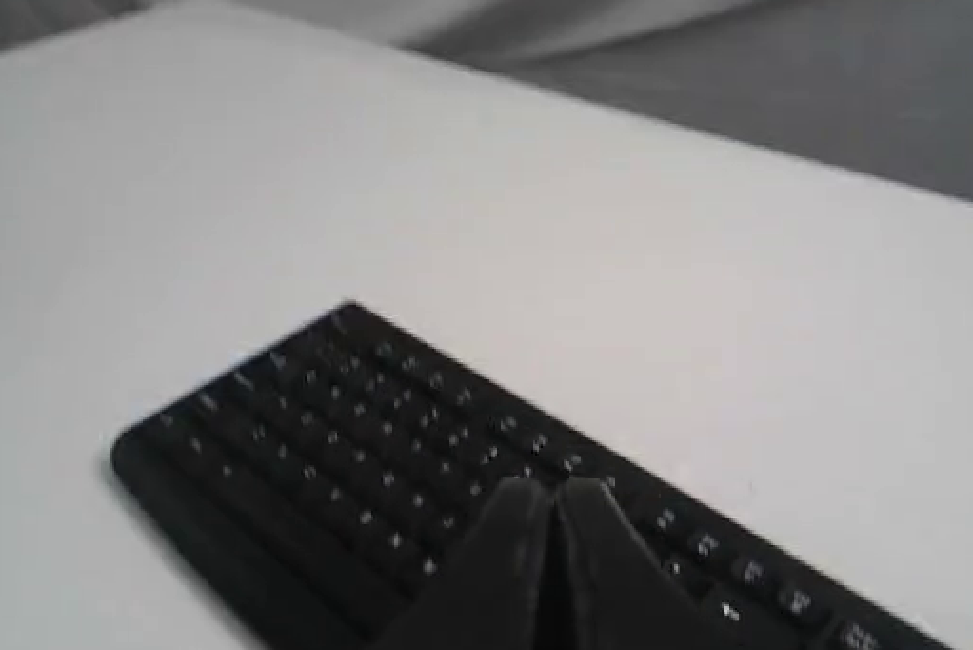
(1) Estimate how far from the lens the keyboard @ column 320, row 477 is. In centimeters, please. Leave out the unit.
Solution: 38.3
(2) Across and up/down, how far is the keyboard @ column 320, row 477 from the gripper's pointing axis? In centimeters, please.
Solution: left by 8.7, down by 11.5
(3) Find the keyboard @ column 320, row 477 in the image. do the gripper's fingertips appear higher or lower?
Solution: lower
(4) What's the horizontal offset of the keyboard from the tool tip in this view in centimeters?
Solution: left by 8.7
